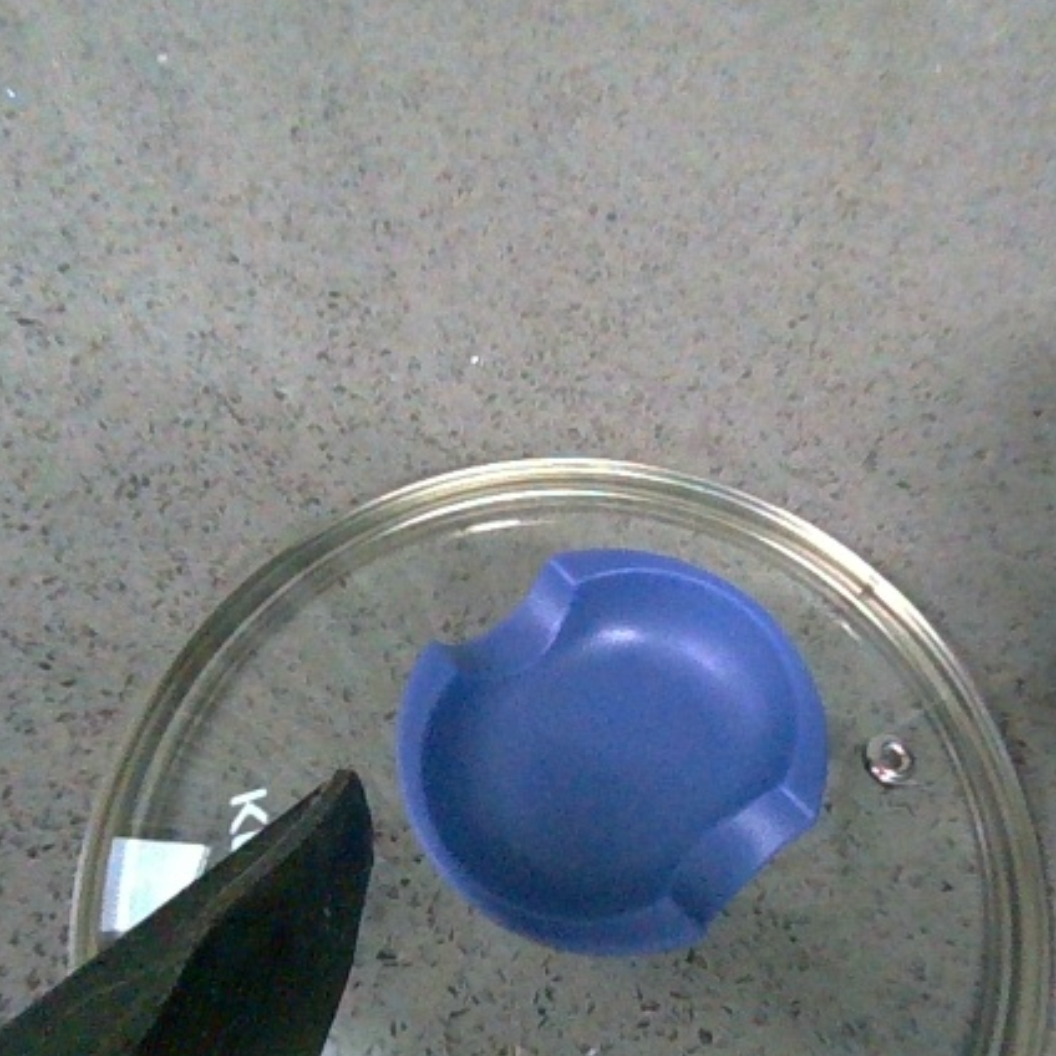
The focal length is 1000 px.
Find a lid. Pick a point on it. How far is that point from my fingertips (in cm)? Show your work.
Where the fingertips would meet: pixel (755, 813), depth ≈ 10.2 cm
Lid: pixel (850, 1027), depth ≈ 17.3 cm
Forward = object depth - fingertip depth = 17.3 - 10.2 = 7.1 cm
Right of the fingertips ≈ 2.3 cm
Down from the fingertips ≈ 5.3 cm
Distance = √(forward² + right² + down²) = √(7.1² + 2.3² + 5.3²) = 9.2 cm
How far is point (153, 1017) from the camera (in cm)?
6.6
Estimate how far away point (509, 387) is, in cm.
24.1
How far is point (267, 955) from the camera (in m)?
0.079
